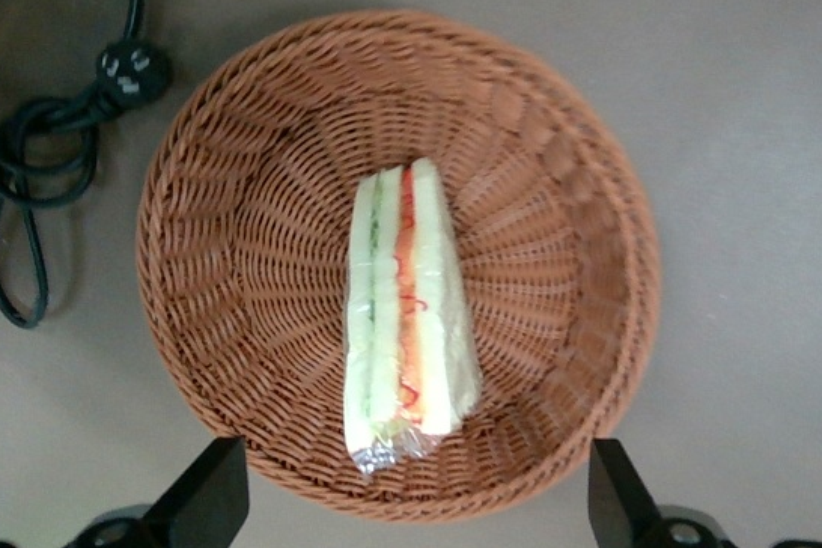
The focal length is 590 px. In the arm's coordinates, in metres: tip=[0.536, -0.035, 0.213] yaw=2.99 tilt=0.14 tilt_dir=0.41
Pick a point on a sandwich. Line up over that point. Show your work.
Sandwich: pixel (407, 319)
Going straight down, the gripper lands at: (482, 273)
Error right in the picture ≈ -0.029 m
Error up in the picture ≈ -0.003 m
Picture right, in the arm's axes = (cos(yaw), sin(yaw)) = (cos(2.99), sin(2.99)) = (-0.989, 0.151)
Picture up, in the arm's axes = (-sin(yaw), cos(yaw)) = (-0.151, -0.989)
Move = error right × picture right + error up × picture up = -0.029 × (-0.989, 0.151) + (-0.003) × (-0.151, -0.989) = (0.029, -0.001) m
Goal = tip + move = (0.536, -0.035) + (0.029, -0.001) = (0.565, -0.036) m
Distance to move = √(0.029² + (-0.001)²) = 0.029 m
Already lined up (within 0.02 m)? 0.029 ≥ 0.02, so no
